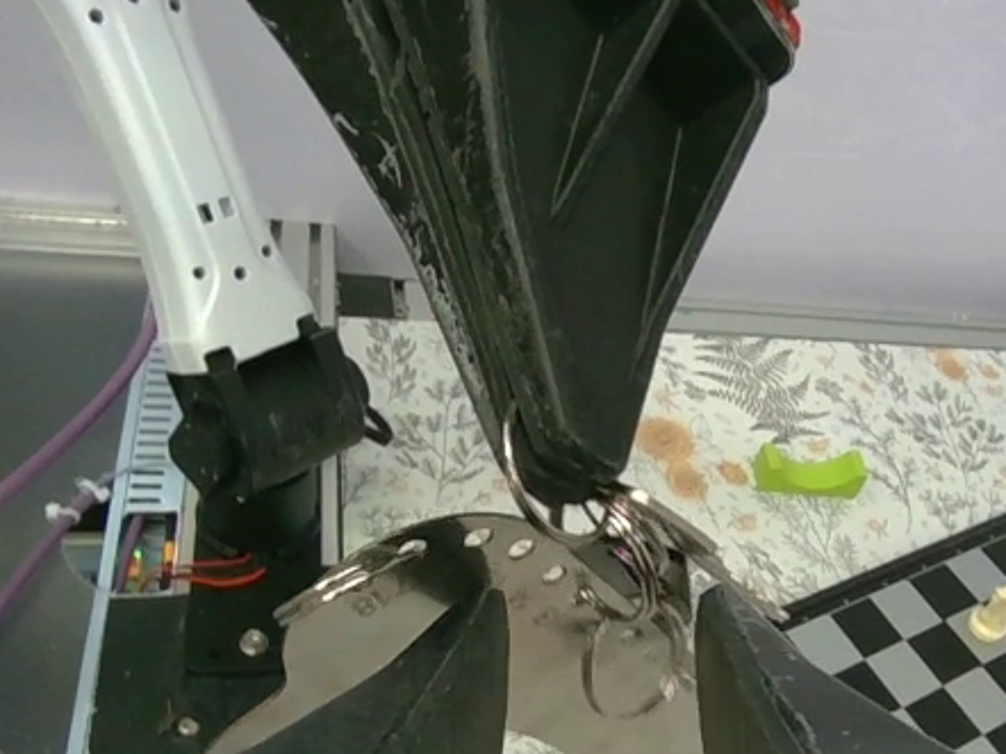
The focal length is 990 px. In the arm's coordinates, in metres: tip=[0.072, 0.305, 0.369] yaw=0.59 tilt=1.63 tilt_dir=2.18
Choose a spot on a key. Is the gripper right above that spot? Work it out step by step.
Key: at (693, 552)
Spot straight below the gripper: (598, 612)
Error right in the picture ~ 0.014 m
Error up in the picture ~ 0.010 m
Picture right, in the arm's axes = (cos(yaw), sin(yaw)) = (cos(0.59), sin(0.59)) = (0.831, 0.556)
Picture up, in the arm's axes = (-sin(yaw), cos(yaw)) = (-0.556, 0.831)
Move = error right * picture right + error up * picture up = 0.014 * (0.831, 0.556) + 0.010 * (-0.556, 0.831) = (0.006, 0.016) m
Goal = tip + move = (0.072, 0.305) + (0.006, 0.016) = (0.078, 0.321) m
Length of the move = sqrt(0.006**2 + 0.016**2) = 0.017 m
Lined up (within 0.02 m)? 0.017 < 0.02, so yes
